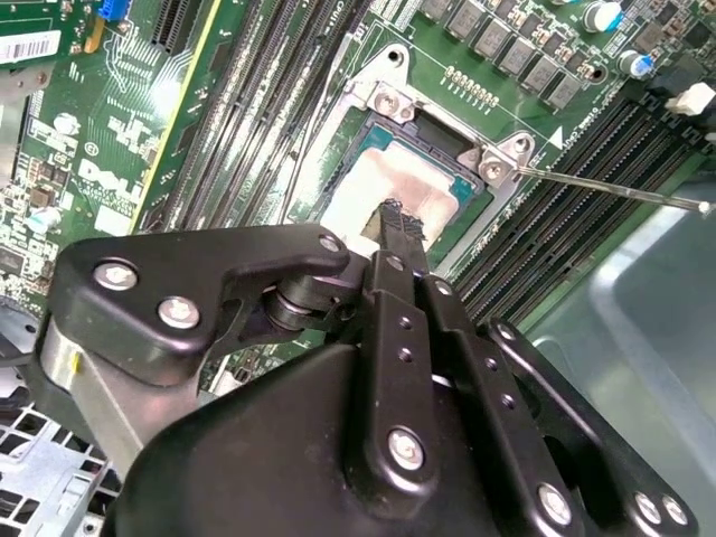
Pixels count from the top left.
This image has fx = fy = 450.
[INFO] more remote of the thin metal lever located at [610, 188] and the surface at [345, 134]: The surface at [345, 134]
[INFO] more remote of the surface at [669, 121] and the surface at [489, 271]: The surface at [489, 271]
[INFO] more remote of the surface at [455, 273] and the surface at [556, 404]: The surface at [455, 273]
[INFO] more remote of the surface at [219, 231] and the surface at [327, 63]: The surface at [327, 63]
